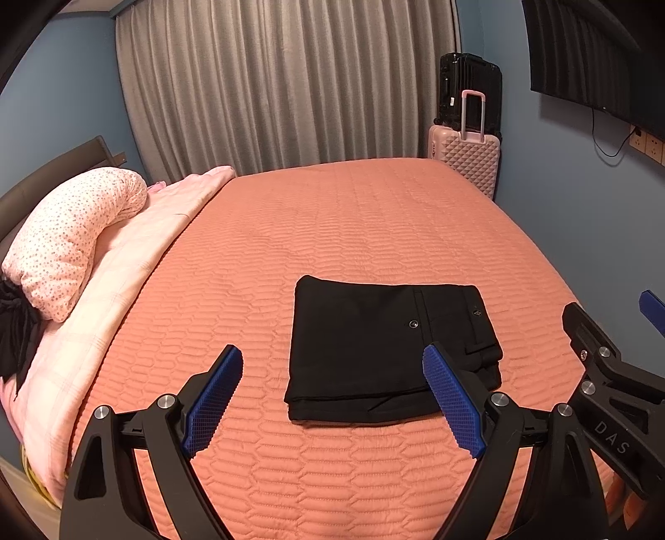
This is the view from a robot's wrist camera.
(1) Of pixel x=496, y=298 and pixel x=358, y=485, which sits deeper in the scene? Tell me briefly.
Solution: Probably pixel x=496, y=298.
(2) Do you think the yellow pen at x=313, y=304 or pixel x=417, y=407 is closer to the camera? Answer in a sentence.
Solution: I can't find the yellow pen in this picture.
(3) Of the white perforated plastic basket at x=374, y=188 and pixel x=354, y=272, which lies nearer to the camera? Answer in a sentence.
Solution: I can't tell, because I don't see any white perforated plastic basket.
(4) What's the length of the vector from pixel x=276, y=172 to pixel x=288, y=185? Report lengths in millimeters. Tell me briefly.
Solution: Around 250 mm.
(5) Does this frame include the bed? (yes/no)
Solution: Yes.
